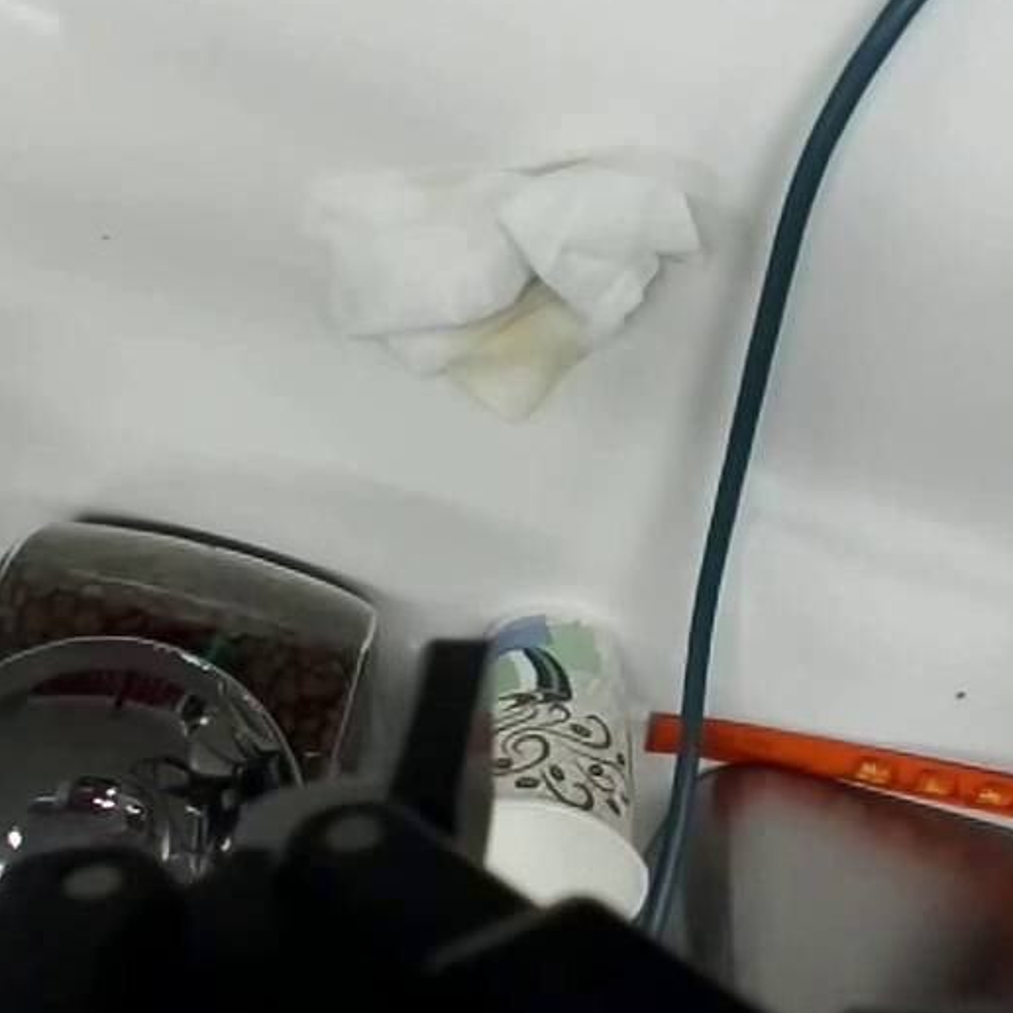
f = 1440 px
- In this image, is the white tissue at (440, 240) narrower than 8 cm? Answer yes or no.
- no
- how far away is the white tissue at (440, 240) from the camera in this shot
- approximately 0.473 m
